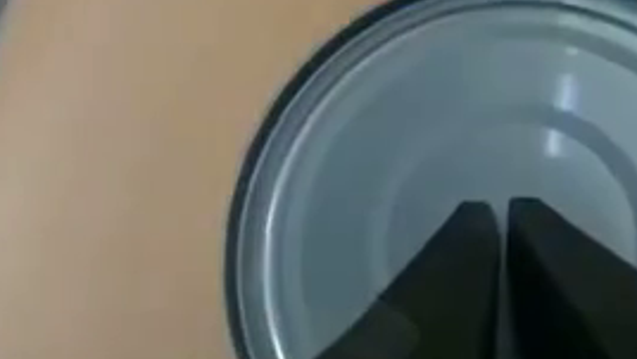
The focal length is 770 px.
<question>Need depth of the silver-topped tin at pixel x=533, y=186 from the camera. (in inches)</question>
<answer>It's about 4 in away.</answer>
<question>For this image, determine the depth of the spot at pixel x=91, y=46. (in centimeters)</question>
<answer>Maybe 17 cm.</answer>
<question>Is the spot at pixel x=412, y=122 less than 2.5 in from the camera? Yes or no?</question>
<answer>no</answer>
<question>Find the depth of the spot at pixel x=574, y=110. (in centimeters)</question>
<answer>I'd say 11 cm.</answer>
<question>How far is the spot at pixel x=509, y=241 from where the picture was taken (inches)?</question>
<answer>Somewhere near 4 in.</answer>
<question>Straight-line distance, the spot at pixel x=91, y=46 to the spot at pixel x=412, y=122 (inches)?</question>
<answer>Straight line: 3 in.</answer>
